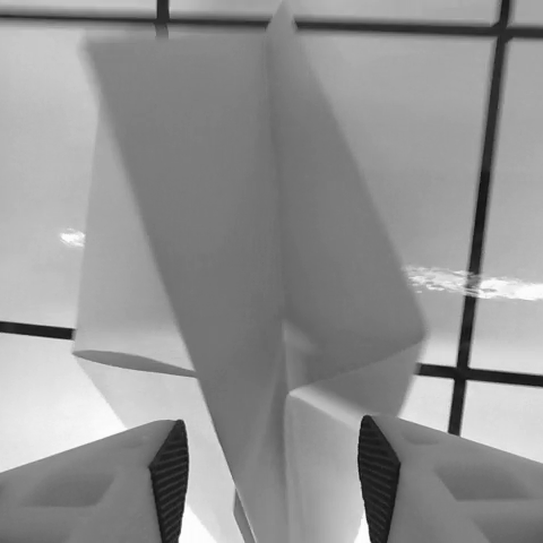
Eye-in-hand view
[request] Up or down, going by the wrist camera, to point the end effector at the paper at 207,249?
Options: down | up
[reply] up
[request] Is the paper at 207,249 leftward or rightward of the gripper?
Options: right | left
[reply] left
